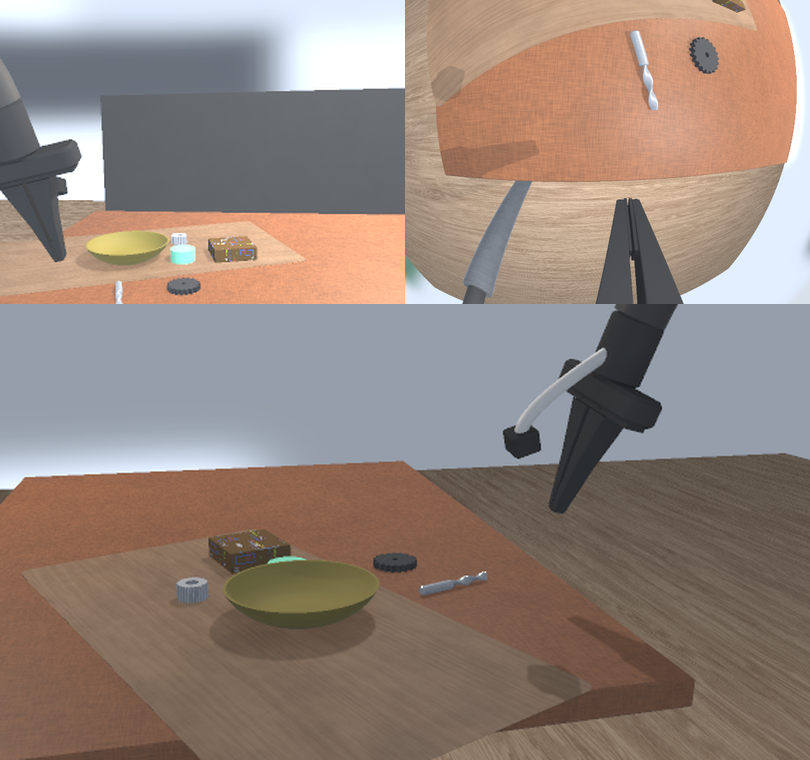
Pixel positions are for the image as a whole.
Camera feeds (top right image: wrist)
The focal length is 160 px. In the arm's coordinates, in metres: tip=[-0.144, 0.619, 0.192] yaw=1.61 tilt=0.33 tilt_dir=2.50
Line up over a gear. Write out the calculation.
Gear: at (700, 54)
Where the gripper would land: (600, 155)
Offset right in the image ≈ 0.137 m
Offset up in the image ≈ 0.133 m
Image right, in the arm's axes = (cos(yaw), sin(yaw)) = (cos(1.61), sin(1.61)) = (-0.039, 0.999)
Image up, in the arm's axes = (-sin(yaw), cos(yaw)) = (-0.999, -0.039)
Move = offset right × image right + offset up × image up = 0.137 × (-0.039, 0.999) + 0.133 × (-0.999, -0.039) = (-0.138, 0.132) m
Target = tip + move = (-0.144, 0.619) + (-0.138, 0.132) = (-0.282, 0.751) m
Length of the move = √((-0.138)² + 0.132²) = 0.191 m
Lined up to begin with (within 0.02 m)? 0.191 ≥ 0.02, so no
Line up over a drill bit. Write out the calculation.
Drill bit: at (643, 64)
Where the gripper would land: (600, 155)
Offset right in the image ≈ 0.048 m
Offset up in the image ≈ 0.102 m
Image right, in the arm's axes = (cos(yaw), sin(yaw)) = (cos(1.61), sin(1.61)) = (-0.039, 0.999)
Image up, in the arm's axes = (-sin(yaw), cos(yaw)) = (-0.999, -0.039)
Move = offset right × image right + offset up × image up = 0.048 × (-0.039, 0.999) + 0.102 × (-0.999, -0.039) = (-0.104, 0.044) m
Target = tip + move = (-0.144, 0.619) + (-0.104, 0.044) = (-0.248, 0.663) m
Length of the move = √((-0.104)² + 0.044²) = 0.113 m
Lined up to begin with (within 0.02 m)? 0.113 ≥ 0.02, so no
